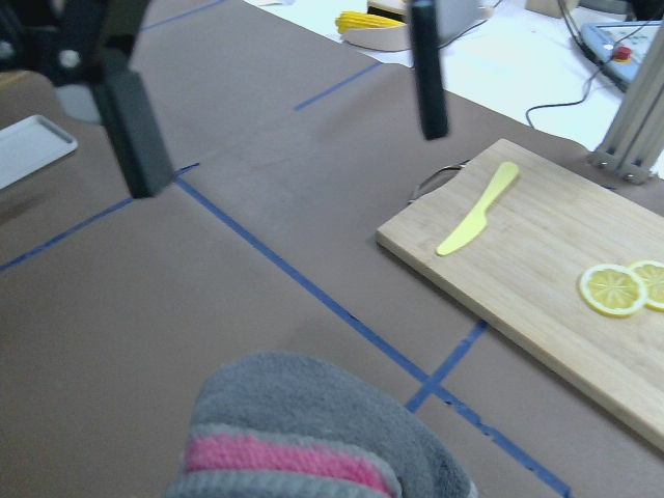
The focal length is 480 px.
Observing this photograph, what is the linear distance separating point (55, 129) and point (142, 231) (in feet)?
0.857

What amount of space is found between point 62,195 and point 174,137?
0.525ft

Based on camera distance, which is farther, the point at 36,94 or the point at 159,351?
the point at 36,94

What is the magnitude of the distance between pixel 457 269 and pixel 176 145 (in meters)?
0.403

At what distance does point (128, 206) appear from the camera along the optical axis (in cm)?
56.3

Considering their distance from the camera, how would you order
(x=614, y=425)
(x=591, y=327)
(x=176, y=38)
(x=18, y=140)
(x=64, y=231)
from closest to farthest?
(x=614, y=425) → (x=591, y=327) → (x=64, y=231) → (x=18, y=140) → (x=176, y=38)

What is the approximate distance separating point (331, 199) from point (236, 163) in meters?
0.141

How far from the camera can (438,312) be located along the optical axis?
0.460 m

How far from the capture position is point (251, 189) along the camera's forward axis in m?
0.582

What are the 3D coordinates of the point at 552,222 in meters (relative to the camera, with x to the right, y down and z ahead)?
(0.236, -0.027, 0.516)

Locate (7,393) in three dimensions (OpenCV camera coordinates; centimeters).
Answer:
(-27.9, 12.6, 41.0)

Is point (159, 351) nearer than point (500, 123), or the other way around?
point (159, 351)

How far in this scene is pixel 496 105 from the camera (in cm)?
89.1

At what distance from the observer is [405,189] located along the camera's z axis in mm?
578

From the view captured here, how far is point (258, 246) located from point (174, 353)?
0.144 m

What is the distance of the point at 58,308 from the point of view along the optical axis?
1.537 ft

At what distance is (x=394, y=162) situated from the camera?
614 mm

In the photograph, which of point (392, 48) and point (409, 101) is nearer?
point (409, 101)

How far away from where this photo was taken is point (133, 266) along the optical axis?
0.504m

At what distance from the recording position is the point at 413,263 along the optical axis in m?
0.491

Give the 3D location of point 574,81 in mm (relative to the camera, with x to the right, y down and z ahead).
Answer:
(474, -327, 943)

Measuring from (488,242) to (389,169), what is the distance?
0.546 ft

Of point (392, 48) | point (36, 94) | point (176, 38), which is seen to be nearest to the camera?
point (36, 94)
